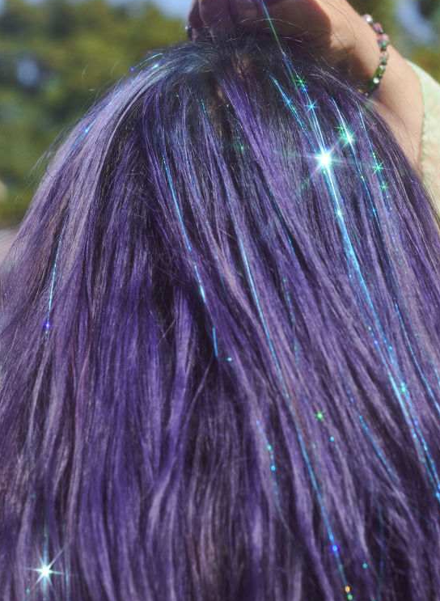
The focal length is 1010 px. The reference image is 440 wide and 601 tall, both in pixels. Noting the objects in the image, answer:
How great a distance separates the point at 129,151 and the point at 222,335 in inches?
8.6

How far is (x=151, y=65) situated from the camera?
1071 mm

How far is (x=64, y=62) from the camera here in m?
57.4

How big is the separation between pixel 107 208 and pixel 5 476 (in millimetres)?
269

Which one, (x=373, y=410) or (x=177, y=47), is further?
(x=177, y=47)

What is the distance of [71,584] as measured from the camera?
84 cm

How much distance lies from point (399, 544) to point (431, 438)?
0.32 feet

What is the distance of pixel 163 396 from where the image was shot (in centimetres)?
90

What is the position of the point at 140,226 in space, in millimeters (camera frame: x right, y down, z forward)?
(-76, -72, 972)

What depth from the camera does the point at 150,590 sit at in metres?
0.83

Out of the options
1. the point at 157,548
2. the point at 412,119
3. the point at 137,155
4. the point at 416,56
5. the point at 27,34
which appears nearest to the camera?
the point at 157,548

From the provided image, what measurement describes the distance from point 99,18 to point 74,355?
62052 millimetres

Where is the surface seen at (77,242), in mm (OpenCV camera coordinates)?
(-137, -56, 980)

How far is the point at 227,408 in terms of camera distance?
887mm

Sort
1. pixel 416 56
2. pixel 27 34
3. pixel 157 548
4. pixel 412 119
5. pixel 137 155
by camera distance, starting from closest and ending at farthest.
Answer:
pixel 157 548
pixel 137 155
pixel 412 119
pixel 416 56
pixel 27 34

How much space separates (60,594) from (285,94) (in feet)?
1.69

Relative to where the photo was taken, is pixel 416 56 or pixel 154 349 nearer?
pixel 154 349

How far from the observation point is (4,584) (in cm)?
85

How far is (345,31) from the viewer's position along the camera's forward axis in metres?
1.31

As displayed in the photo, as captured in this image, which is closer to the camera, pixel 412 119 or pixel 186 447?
pixel 186 447

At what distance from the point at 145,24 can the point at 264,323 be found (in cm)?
5434

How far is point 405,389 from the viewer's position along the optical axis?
0.91 m

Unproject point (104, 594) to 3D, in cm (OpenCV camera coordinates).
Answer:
(-9, 24, 83)
